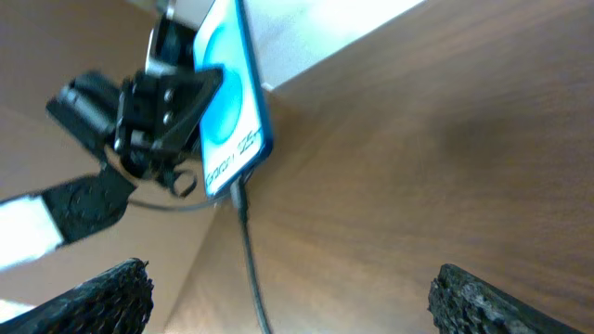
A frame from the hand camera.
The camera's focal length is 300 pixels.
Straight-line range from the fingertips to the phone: 12 centimeters.
